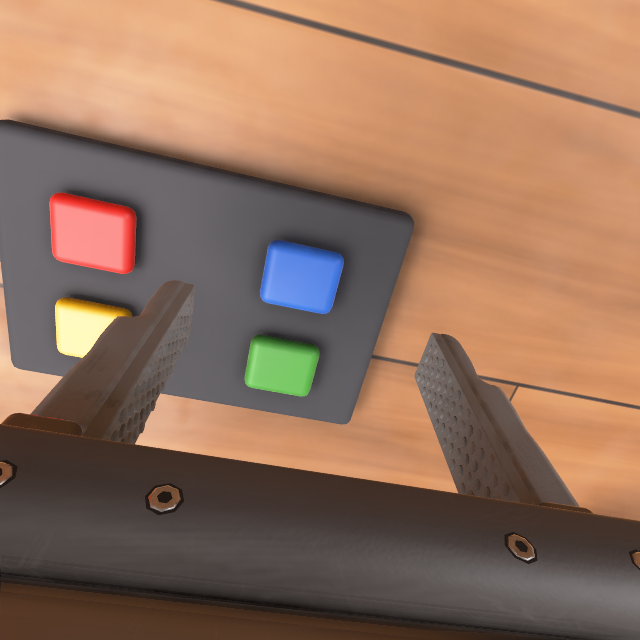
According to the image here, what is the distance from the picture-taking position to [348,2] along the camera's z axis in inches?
6.40

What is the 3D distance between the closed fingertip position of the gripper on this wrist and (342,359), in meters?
0.067

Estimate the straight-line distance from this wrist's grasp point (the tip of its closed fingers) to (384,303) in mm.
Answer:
62

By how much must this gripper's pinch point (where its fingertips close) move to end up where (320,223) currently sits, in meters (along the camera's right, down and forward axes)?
(0.003, -0.047, 0.033)

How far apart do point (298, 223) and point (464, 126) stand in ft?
0.269

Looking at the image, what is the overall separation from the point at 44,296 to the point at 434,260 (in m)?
0.186

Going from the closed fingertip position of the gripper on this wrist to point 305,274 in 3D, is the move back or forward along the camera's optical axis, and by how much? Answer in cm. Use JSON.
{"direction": "forward", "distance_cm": 3.4}

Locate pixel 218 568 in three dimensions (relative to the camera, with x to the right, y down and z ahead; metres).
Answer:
(-0.012, 0.029, 0.049)

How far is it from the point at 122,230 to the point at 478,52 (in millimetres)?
161

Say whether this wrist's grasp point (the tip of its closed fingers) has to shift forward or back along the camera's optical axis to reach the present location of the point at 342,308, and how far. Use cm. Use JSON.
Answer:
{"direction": "forward", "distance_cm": 5.1}

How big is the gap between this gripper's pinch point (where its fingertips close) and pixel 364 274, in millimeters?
56

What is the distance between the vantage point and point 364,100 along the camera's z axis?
178 mm

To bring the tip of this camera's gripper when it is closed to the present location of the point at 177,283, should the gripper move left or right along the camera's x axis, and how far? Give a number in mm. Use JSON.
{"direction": "left", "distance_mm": 43}

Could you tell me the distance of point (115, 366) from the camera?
0.095 metres

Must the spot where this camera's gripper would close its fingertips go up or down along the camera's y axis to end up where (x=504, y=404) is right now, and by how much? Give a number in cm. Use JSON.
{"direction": "down", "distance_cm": 1.9}

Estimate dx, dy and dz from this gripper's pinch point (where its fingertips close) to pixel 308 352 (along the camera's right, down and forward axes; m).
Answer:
(-0.003, 0.011, 0.052)

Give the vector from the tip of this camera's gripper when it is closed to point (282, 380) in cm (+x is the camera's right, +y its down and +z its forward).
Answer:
(-1.6, 2.5, 5.8)

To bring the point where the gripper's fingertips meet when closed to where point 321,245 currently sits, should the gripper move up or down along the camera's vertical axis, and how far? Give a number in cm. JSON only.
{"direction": "up", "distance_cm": 3.8}

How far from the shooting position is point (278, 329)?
0.208m

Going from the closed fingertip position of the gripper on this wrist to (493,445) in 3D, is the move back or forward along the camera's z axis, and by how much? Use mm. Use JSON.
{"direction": "back", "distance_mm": 50}
